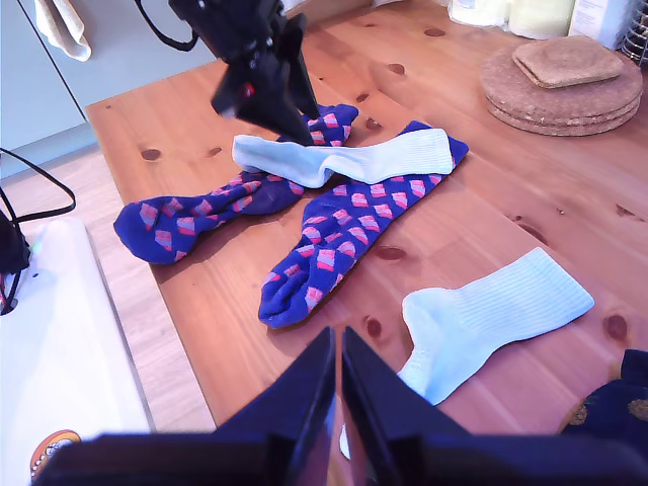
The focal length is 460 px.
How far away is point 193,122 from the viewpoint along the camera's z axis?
2.106 ft

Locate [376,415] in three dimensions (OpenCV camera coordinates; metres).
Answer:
(0.008, 0.031, 0.083)

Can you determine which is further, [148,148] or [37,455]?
[148,148]

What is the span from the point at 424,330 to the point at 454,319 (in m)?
0.03

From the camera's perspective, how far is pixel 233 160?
1.696 ft

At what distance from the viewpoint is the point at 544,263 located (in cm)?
38.4

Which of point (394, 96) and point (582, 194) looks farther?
point (394, 96)

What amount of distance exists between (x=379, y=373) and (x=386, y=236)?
0.35 meters

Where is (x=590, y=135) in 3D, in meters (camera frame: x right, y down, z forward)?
(0.295, -0.125, 0.523)

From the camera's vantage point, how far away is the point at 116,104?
701 mm

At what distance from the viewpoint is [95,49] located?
1.93 m

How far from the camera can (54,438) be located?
320mm

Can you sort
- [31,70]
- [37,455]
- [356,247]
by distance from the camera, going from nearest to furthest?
[37,455], [356,247], [31,70]

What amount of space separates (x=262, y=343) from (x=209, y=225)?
14.8 cm

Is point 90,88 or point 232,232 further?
point 90,88

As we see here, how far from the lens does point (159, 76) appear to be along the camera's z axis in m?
2.12

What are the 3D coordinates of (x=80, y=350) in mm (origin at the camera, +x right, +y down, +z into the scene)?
(-203, 86, 374)

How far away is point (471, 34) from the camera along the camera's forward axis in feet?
2.42

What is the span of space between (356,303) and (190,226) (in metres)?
0.18

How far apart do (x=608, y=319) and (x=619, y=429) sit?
10.5cm

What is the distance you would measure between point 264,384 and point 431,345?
130 millimetres

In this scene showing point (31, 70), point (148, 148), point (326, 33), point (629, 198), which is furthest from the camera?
point (31, 70)

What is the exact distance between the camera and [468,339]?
0.35 metres
